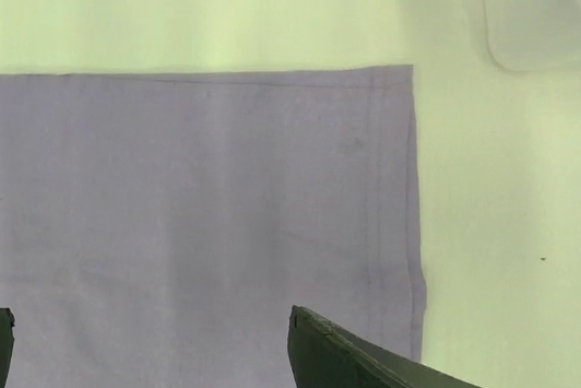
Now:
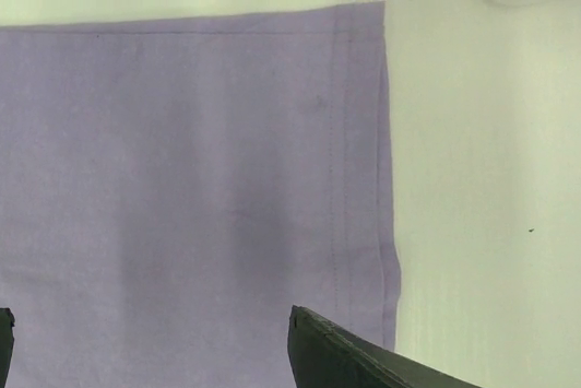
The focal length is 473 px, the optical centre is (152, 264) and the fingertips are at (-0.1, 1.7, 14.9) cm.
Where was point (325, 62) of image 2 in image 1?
[363, 111]
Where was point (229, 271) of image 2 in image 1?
[276, 281]
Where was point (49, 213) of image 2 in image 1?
[125, 225]
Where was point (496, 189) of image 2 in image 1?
[510, 222]
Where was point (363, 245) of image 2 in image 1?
[393, 263]
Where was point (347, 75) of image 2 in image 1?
[381, 123]
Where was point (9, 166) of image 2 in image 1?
[94, 185]
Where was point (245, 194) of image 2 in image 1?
[291, 216]
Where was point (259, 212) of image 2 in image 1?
[303, 232]
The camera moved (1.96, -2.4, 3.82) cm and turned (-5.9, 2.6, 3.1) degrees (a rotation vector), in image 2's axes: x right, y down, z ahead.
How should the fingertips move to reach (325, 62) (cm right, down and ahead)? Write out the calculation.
In image 1: (363, 111)
Lens distortion: small, but the point shifts too little to triangulate reliably
Depth ≈ 21.1 cm
Right of the camera = (x - centre x) * depth / focal length = (325 - 152) * 21.1 / 473 = 7.7 cm
Down from the camera = (y - centre y) * depth / focal length = (62 - 264) * 21.1 / 473 = -9.0 cm
From the fingertips = (right, down, depth) - fingertips = (7.7, -9.0, 21.1) - (-0.1, 1.7, 14.9) = (7.8, -10.7, 6.2) cm
Is that point where the fingertips would close? no
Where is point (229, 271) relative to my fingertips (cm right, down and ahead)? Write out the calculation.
In image 1: (276, 281)
Lens distortion: small
With the camera's turn undone = (276, 281) rotated by (5.9, -2.6, -3.1) degrees = (253, 226)
Shift in y = 226 - 271 = -45 px
Pixels from centre = 226 - 264 = -38 px
Depth = (focal length * move down - pixels from centre * move ahead) / shift = (473 * (-2.4) - (-38) * 3.82) / (-45) = (-1135.2 - (-145.16)) / (-45) = -990.04 / (-45) = 22.0 cm
Right of the camera = (x - centre x) * depth / focal length = (229 - 152) * 22.0 / 473 = 3.6 cm
Down from the camera = (y - centre y) * depth / focal length = (271 - 264) * 22.0 / 473 = 0.3 cm
From the fingertips = (right, down, depth) - fingertips = (3.6, 0.3, 22.0) - (-0.1, 1.7, 14.9) = (3.7, -1.4, 7.1) cm
Is that point where the fingertips would close? no
